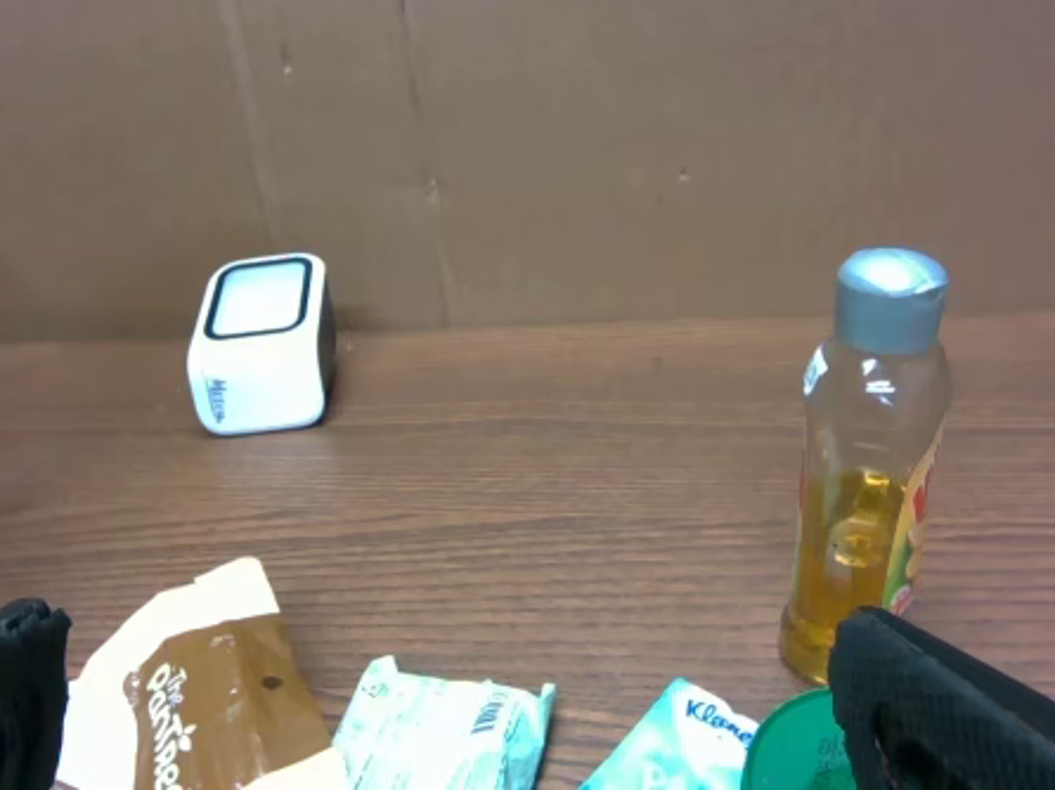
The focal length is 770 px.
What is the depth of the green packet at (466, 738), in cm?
28.1
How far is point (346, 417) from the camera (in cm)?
53.3
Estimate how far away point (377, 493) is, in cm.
44.8
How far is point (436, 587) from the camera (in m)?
0.370
